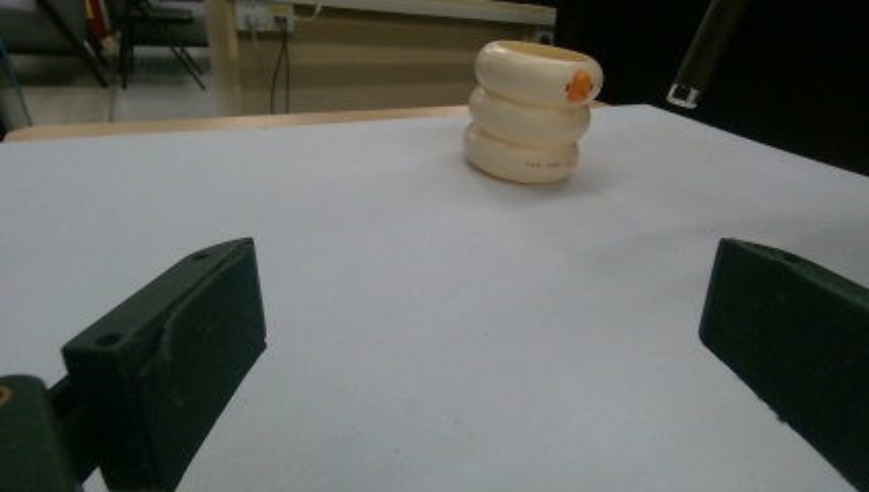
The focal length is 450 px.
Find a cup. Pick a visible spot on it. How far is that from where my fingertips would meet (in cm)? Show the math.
Where the fingertips would meet: pixel (474, 254), depth: about 11.2 cm
Cup: pixel (529, 111), depth: about 34.3 cm
Ahead = object depth - fingertip depth = 34.3 - 11.2 = 23.1 cm
Right of the fingertips: about 6.3 cm
Down from the fingertips: about -10.6 cm
Distance = sqrt(ahead^2 + right^2 + down^2) = sqrt(23.1^2 + 6.3^2 + (-10.6)^2) = 26.2 cm
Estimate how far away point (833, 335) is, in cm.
6.8
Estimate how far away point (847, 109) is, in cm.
71.4
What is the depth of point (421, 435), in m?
0.165
